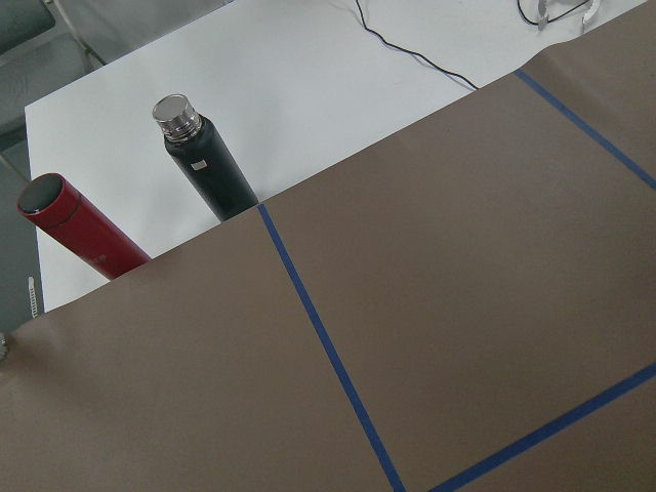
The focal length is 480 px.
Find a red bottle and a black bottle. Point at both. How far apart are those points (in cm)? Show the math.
Red bottle: at (51, 202), depth ≈ 55.8 cm
Black bottle: at (195, 144), depth ≈ 60.6 cm
Gap in the image plane ≈ 17.4 cm
Depth gap = 60.6 - 55.8 = 4.8 cm
Straight-line distance = √(gap in the image plane² + depth gap²) = √(17.4² + 4.8²) = 18.0 cm
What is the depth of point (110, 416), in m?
0.533
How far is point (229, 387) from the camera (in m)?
0.519
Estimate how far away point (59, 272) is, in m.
0.811
